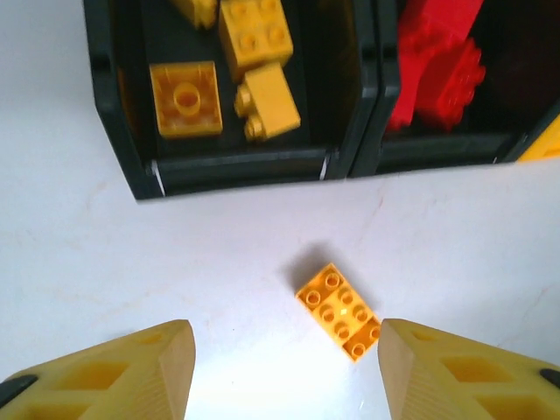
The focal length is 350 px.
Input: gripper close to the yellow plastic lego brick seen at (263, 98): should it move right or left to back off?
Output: right
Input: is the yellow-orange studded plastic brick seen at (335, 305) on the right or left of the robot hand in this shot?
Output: right
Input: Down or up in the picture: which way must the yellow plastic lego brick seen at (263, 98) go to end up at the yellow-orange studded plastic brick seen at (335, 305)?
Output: down
